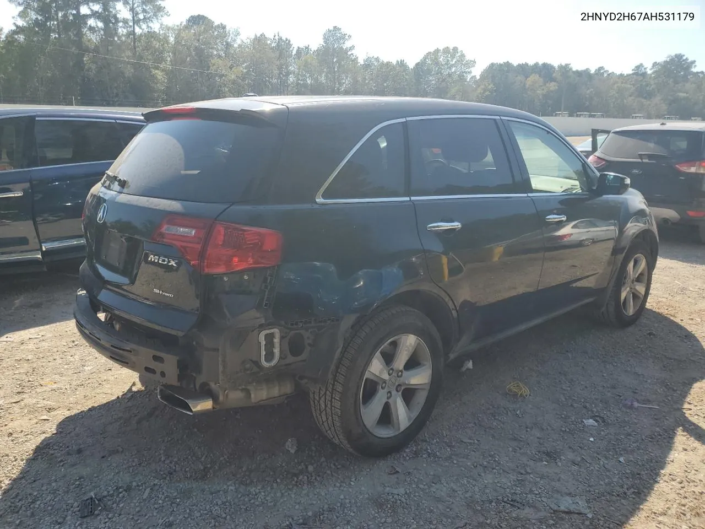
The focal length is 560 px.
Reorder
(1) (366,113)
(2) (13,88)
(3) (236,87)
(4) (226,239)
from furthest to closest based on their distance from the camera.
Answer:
(3) (236,87) → (2) (13,88) → (1) (366,113) → (4) (226,239)

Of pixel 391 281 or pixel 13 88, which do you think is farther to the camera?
pixel 13 88

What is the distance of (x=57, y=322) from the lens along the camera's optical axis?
4.80 m

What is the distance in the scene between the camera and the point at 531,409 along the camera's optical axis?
3572mm

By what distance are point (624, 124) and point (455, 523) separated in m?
51.9

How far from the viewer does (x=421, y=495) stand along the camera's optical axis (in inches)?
106

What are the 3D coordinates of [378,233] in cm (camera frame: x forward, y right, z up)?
(275, 13, 15)

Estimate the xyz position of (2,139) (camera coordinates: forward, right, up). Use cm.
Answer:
(523, -329, 117)

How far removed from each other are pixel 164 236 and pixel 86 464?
4.28 feet

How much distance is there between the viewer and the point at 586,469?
2.96m

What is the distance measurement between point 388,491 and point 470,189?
176 cm

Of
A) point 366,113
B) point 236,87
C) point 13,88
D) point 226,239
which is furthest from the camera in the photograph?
point 236,87

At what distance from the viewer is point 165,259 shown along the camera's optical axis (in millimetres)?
2514

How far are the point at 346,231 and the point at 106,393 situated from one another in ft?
6.76

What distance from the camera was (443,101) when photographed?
3488mm

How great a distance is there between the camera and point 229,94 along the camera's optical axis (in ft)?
190

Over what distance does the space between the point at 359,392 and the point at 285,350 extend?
0.48m

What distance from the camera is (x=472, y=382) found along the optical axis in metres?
3.91

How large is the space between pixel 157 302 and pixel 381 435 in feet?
4.35

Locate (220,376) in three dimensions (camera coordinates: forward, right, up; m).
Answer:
(2.42, -0.57, -0.48)

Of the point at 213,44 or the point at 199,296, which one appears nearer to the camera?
the point at 199,296

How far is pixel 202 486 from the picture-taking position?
272 cm

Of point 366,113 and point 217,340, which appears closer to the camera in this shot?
point 217,340
